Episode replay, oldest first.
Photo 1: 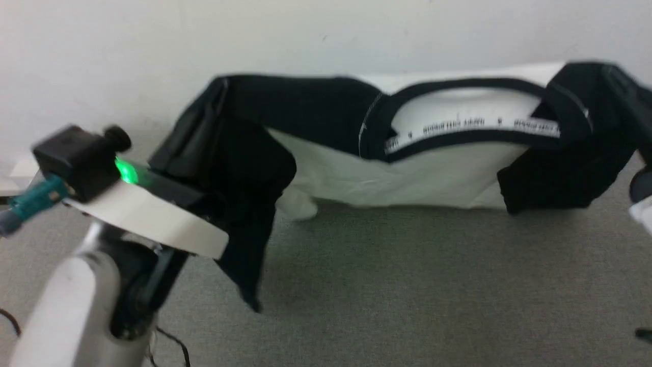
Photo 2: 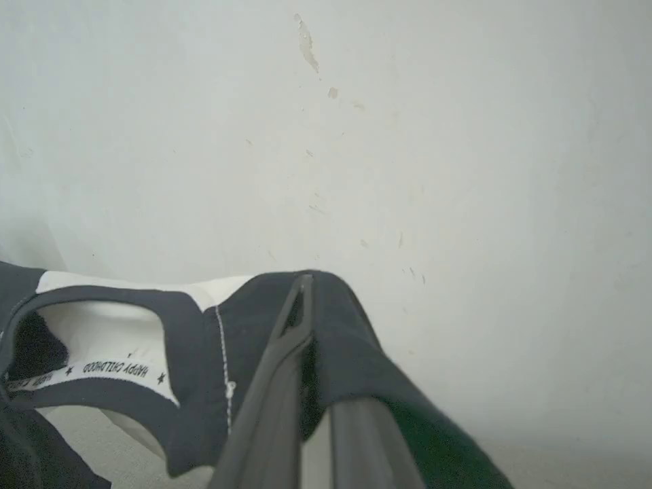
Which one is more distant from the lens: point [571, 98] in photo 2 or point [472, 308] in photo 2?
point [472, 308] in photo 2
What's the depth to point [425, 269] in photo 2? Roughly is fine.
54 centimetres
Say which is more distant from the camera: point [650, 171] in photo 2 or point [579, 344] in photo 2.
point [579, 344] in photo 2
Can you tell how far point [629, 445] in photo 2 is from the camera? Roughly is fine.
47 centimetres
